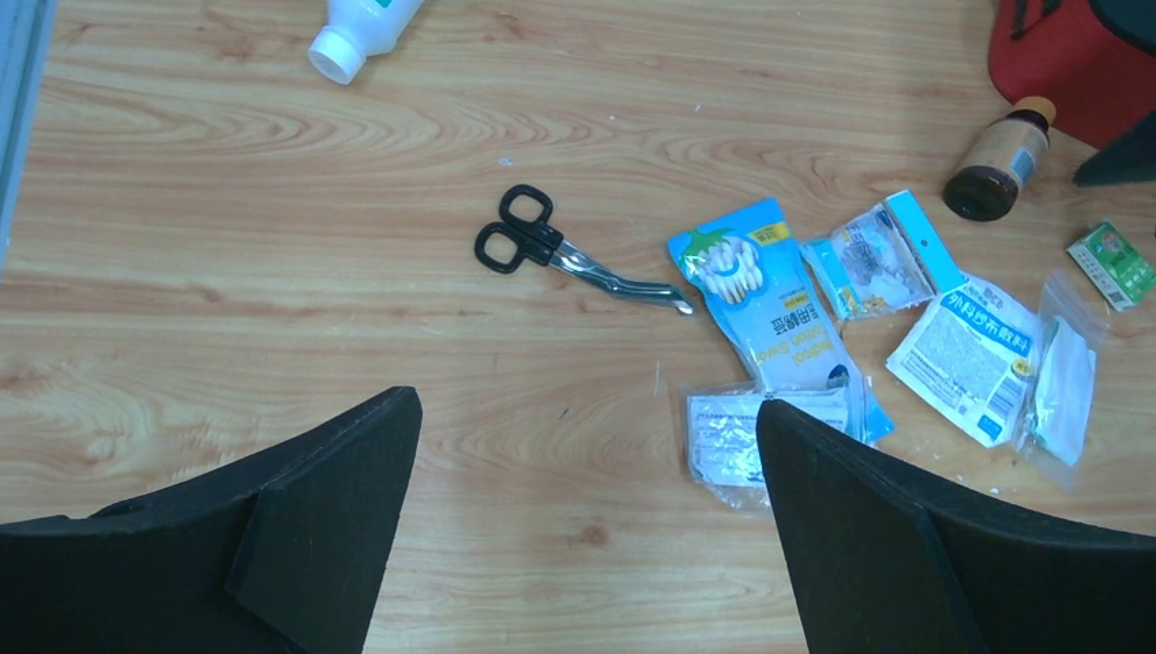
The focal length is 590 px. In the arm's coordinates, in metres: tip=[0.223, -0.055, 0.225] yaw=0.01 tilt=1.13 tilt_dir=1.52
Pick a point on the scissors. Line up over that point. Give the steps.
Scissors: pixel (540, 241)
Going straight down, the gripper lands at: (539, 449)
Error right in the picture ≈ -0.006 m
Error up in the picture ≈ 0.131 m
Picture right, in the arm's axes = (cos(yaw), sin(yaw)) = (cos(0.01), sin(0.01)) = (1.000, 0.010)
Picture up, in the arm's axes = (-sin(yaw), cos(yaw)) = (-0.010, 1.000)
Move = error right × picture right + error up × picture up = -0.006 × (1.000, 0.010) + 0.131 × (-0.010, 1.000) = (-0.007, 0.131) m
Target = tip + move = (0.223, -0.055) + (-0.007, 0.131) = (0.216, 0.076) m
Length of the move = √((-0.007)² + 0.131²) = 0.131 m
Lined up before moving (within 0.02 m)? 0.131 ≥ 0.02, so no
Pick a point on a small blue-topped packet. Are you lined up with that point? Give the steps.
Small blue-topped packet: pixel (881, 262)
Going straight down, the gripper lands at: (539, 449)
Error right in the picture ≈ 0.225 m
Error up in the picture ≈ 0.131 m
Picture right, in the arm's axes = (cos(yaw), sin(yaw)) = (cos(0.01), sin(0.01)) = (1.000, 0.010)
Picture up, in the arm's axes = (-sin(yaw), cos(yaw)) = (-0.010, 1.000)
Move = error right × picture right + error up × picture up = 0.225 × (1.000, 0.010) + 0.131 × (-0.010, 1.000) = (0.224, 0.133) m
Target = tip + move = (0.223, -0.055) + (0.224, 0.133) = (0.447, 0.078) m
Length of the move = √(0.224² + 0.133²) = 0.261 m
Lined up (within 0.02 m)? 0.261 ≥ 0.02, so no
